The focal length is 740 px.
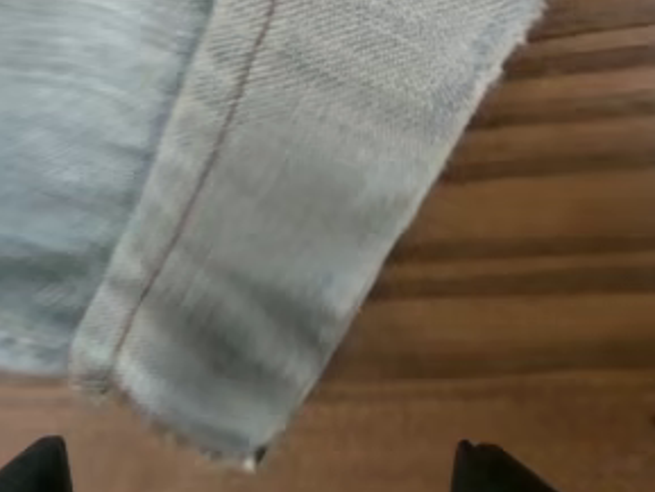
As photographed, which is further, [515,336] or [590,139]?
[515,336]

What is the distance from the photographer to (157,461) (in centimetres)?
15.0

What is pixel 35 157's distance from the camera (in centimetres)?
9.9

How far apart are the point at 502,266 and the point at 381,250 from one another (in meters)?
0.017

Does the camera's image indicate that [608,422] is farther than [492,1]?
Yes

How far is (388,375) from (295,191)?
41 mm

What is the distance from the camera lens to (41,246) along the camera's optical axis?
4.36 inches

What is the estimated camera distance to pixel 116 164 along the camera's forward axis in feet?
0.324

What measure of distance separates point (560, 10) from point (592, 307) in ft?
0.157

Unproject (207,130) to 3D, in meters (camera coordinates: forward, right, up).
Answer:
(0.094, -0.016, 0.015)

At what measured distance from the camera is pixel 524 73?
85mm

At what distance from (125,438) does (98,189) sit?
0.209 ft

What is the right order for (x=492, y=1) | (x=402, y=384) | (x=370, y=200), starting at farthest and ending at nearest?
(x=402, y=384)
(x=370, y=200)
(x=492, y=1)

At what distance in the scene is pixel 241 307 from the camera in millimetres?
116

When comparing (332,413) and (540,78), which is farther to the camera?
(332,413)

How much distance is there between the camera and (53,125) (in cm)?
9.5

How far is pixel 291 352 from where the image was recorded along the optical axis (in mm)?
122

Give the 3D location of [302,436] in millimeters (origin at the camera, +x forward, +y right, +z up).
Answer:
(139, -5, -35)

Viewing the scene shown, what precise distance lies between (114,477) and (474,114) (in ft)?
0.370

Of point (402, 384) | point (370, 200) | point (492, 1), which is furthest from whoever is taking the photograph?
point (402, 384)

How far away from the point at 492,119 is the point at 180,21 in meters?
0.039

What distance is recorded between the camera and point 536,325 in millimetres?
114

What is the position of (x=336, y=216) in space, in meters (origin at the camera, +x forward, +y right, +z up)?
(0.102, 0.001, 0.004)
